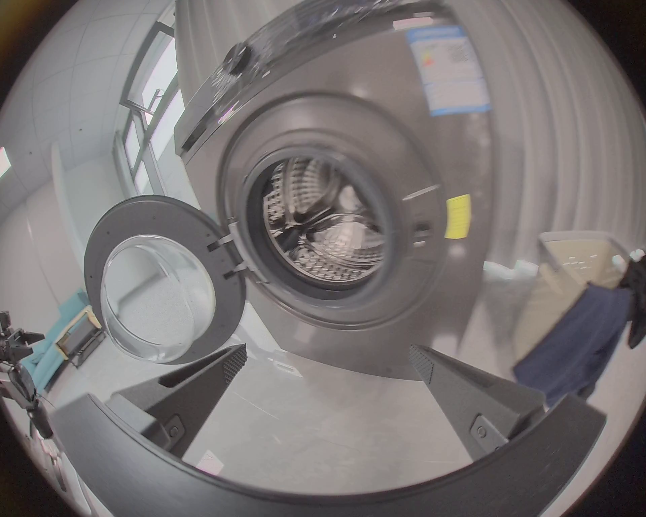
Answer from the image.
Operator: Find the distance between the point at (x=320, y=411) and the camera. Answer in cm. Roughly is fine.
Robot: Around 41cm.
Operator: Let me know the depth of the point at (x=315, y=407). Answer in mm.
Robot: I'd estimate 431mm.
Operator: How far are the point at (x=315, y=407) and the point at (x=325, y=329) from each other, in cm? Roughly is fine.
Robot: Close to 27cm.
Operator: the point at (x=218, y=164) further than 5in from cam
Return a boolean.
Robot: true
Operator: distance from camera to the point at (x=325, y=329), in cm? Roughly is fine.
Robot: 42cm or so.
